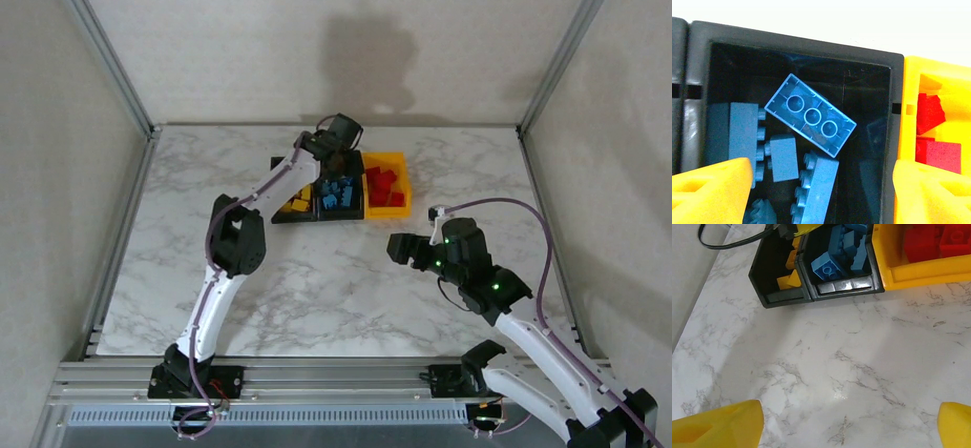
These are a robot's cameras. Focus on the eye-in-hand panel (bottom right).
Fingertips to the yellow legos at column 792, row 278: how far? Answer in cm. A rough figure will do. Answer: 35
